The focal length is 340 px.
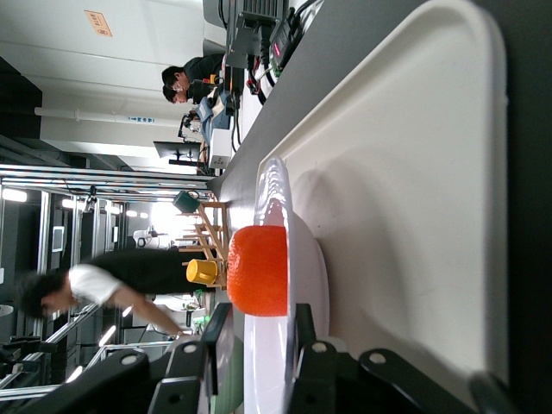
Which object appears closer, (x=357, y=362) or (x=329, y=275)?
(x=357, y=362)

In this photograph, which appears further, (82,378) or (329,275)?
(329,275)

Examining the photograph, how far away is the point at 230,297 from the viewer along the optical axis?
205mm

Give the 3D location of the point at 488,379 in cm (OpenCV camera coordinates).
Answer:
(6.1, 5.0, 9.6)

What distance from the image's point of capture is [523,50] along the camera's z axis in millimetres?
93

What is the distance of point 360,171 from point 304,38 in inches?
7.79

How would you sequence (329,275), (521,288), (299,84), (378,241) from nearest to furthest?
1. (521,288)
2. (378,241)
3. (329,275)
4. (299,84)

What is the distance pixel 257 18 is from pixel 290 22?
0.100 metres

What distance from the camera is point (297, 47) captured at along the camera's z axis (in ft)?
1.125

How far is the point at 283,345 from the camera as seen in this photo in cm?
25.6

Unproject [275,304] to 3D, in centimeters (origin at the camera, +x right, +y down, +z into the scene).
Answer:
(-0.2, 5.5, 19.1)

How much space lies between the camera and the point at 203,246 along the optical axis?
109.9 centimetres

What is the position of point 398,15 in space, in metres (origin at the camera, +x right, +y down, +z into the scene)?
(0.058, -0.092, 0.158)

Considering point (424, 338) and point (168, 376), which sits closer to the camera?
point (168, 376)

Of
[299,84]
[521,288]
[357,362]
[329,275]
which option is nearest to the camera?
[521,288]

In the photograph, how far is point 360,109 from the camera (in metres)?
0.185

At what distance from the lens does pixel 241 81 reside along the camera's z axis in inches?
34.57

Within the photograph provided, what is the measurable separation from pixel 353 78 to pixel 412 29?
0.165ft

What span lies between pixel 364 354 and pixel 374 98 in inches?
4.77

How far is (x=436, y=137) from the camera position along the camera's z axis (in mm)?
123

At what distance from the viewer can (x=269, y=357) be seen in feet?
0.875

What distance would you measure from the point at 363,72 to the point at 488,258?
4.52 inches

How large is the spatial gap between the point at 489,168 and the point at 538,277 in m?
0.033
